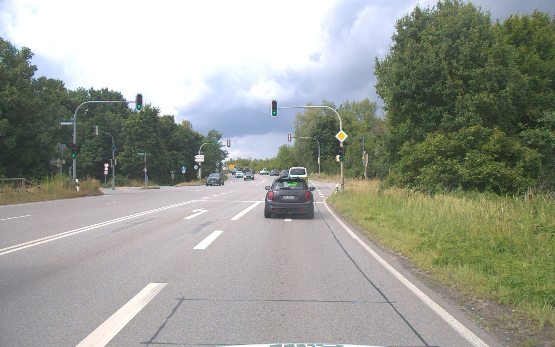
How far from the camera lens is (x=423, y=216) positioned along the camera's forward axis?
46.5 ft

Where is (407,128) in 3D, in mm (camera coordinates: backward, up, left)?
(-25761, 2213, -6919)

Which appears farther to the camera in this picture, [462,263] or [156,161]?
[156,161]

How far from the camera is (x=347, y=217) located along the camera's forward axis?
1680 cm

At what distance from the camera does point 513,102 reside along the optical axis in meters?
25.8

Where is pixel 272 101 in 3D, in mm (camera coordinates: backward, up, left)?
(-29354, 4154, 593)

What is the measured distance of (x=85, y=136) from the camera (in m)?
70.3

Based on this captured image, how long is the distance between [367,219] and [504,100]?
42.5 ft

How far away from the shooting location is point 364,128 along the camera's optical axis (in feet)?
260

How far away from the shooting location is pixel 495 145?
74.7 feet

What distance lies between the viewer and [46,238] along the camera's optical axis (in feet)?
35.3

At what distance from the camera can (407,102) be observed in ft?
83.7

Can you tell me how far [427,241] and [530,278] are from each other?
11.5 ft

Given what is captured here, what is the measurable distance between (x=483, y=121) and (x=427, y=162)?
13.1ft

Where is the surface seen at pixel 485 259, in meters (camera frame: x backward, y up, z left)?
(-7.49, -1.35, -3.26)

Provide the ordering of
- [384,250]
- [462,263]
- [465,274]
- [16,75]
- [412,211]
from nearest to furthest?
[465,274]
[462,263]
[384,250]
[412,211]
[16,75]

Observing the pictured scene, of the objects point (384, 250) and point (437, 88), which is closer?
point (384, 250)

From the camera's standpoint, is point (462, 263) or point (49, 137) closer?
point (462, 263)

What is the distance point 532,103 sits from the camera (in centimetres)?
2549

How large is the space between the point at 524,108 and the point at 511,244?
19942 millimetres

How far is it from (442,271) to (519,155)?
1810 cm

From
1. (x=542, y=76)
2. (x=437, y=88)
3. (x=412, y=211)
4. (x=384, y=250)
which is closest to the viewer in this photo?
(x=384, y=250)

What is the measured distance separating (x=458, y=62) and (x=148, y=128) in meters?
52.3
